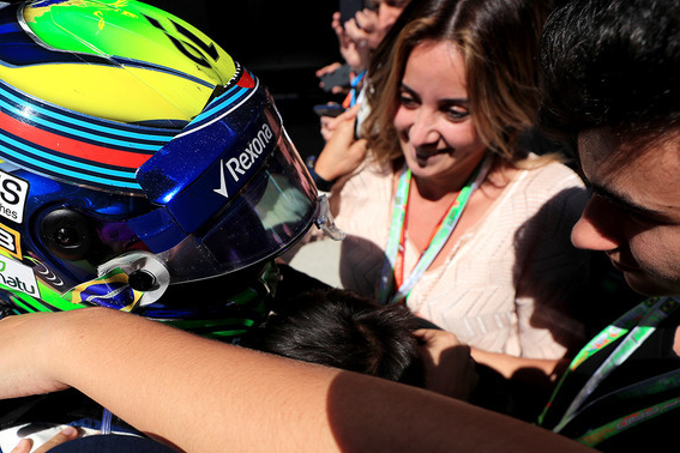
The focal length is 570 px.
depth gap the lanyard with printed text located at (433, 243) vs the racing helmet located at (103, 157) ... 9.3 inches
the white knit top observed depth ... 24.1 inches
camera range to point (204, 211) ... 16.3 inches
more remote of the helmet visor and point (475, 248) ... point (475, 248)
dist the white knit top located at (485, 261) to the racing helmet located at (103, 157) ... 16.2 inches
